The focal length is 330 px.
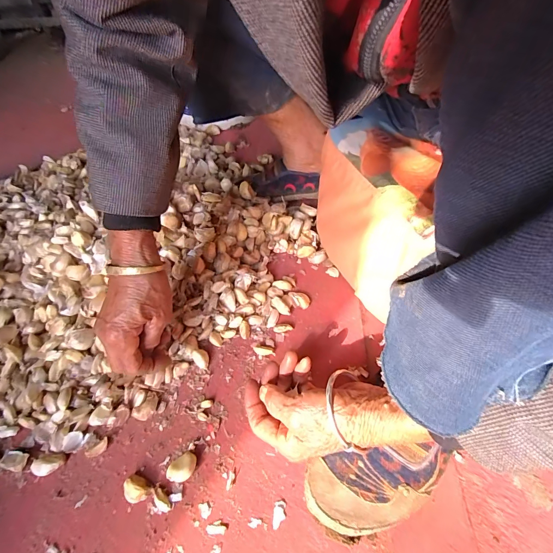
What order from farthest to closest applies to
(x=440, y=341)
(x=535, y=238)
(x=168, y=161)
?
(x=168, y=161) > (x=440, y=341) > (x=535, y=238)

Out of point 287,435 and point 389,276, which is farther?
point 389,276

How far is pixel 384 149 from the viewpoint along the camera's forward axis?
1.272ft

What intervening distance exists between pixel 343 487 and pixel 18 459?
1.048 feet

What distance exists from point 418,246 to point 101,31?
0.32 meters

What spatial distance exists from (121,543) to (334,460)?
0.661ft

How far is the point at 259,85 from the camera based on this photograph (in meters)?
0.41

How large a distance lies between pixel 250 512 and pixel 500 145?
33.5 cm

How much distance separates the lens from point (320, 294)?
0.45m

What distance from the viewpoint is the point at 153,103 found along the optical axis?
11.46 inches

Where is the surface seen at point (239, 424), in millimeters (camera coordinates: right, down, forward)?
(-39, 156, 353)

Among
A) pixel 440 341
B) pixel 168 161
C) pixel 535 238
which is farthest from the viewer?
pixel 168 161

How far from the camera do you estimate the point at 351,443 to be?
0.25 meters

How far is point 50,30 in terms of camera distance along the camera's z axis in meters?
1.39

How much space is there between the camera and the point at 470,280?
0.336ft

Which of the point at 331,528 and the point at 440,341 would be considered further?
the point at 331,528

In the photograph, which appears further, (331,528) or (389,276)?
(389,276)

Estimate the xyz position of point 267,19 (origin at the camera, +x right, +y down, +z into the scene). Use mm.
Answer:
(-5, -142, 185)

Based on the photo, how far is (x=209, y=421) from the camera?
354 millimetres

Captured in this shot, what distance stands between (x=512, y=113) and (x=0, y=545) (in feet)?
1.54

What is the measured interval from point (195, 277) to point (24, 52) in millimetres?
1463

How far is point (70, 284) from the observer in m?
0.42

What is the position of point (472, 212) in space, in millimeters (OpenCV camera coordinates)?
(74, -24, 126)
